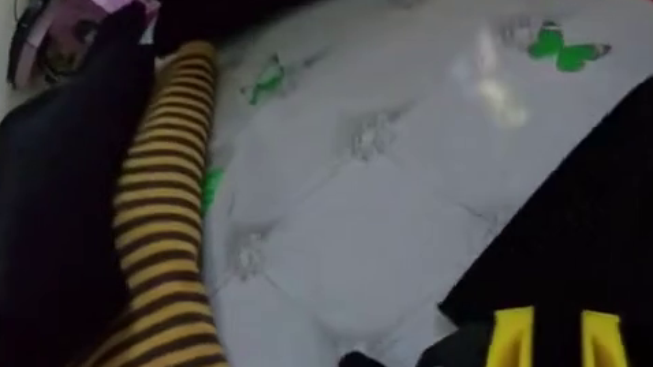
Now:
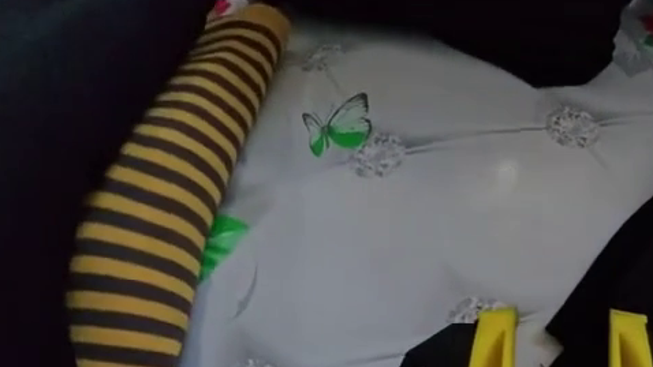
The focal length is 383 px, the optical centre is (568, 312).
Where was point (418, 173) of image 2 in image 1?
[318, 76]
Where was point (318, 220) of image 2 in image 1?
[265, 136]
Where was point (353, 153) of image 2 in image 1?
[276, 89]
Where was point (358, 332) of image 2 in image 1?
[301, 180]
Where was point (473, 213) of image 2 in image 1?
[356, 77]
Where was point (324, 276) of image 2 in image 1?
[275, 162]
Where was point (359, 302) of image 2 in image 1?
[298, 163]
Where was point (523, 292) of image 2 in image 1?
[398, 102]
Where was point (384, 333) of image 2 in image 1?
[316, 171]
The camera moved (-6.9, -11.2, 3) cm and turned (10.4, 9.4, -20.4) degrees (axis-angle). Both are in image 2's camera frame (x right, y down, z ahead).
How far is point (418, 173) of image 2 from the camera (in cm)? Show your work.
Match in image 1: (318, 76)
Lens distortion: too large to triangulate
Estimated depth ≈ 17.6 cm
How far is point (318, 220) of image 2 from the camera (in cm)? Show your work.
Match in image 1: (265, 136)
Lens distortion: too large to triangulate
Estimated depth ≈ 16.0 cm
